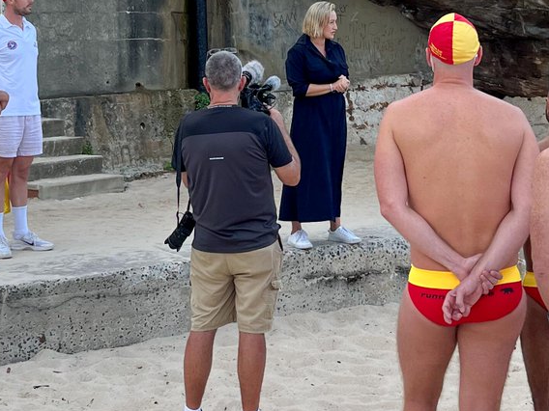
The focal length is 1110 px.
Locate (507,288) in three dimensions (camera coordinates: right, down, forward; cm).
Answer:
(77, 28, 371)

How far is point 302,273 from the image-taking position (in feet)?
24.5

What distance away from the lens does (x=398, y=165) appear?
3806 mm

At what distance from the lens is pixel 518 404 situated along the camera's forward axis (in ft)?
19.3

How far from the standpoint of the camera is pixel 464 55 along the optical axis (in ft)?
12.4

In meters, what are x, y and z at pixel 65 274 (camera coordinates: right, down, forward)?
(-1.25, 0.41, 6.60)

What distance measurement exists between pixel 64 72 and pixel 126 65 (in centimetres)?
76

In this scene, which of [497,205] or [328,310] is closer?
[497,205]

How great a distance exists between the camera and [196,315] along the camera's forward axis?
521cm

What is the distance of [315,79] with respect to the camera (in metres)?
7.50

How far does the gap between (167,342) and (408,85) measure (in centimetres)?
793

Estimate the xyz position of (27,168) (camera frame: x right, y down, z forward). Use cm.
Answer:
(-161, -24, 721)

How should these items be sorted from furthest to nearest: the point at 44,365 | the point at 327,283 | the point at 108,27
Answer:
the point at 108,27 → the point at 327,283 → the point at 44,365

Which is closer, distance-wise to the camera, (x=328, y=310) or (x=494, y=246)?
(x=494, y=246)

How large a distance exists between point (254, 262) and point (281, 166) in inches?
18.2

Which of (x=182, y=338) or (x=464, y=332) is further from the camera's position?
(x=182, y=338)

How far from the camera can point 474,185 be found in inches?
146

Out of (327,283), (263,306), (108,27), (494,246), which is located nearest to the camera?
(494,246)

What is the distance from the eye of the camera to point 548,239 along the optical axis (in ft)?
11.0

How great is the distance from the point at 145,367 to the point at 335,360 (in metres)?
1.14

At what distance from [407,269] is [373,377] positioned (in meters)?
1.82

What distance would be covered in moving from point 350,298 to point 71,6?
16.2ft

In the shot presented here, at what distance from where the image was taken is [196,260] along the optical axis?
17.0 ft
